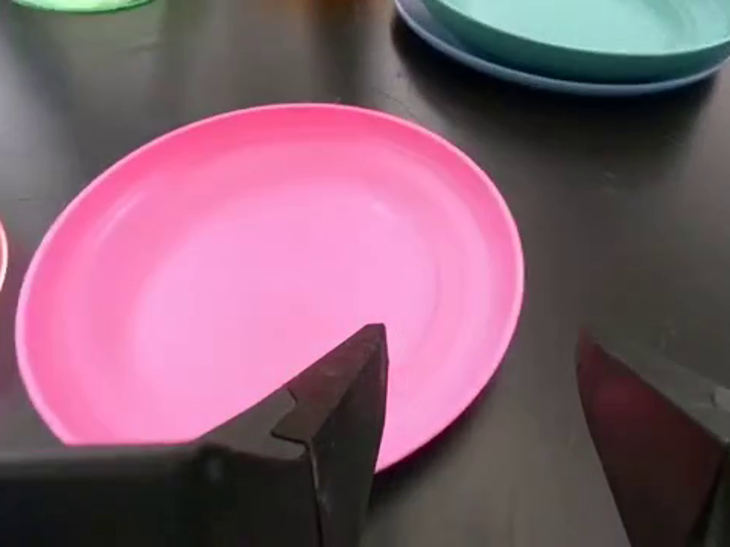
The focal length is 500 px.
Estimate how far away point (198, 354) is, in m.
0.209
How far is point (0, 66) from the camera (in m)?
0.325
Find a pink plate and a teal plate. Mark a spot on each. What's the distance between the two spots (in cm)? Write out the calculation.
Pink plate: pixel (298, 222), depth ≈ 25.6 cm
Teal plate: pixel (622, 35), depth ≈ 38.5 cm
Offset in the image plane ≈ 27.0 cm
Depth offset = 38.5 − 25.6 = 12.9 cm
Straight-line distance = √(offset in the image plane² + depth offset²) = √(27.0² + 12.9²) = 29.9 cm
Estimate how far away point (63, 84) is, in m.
0.316
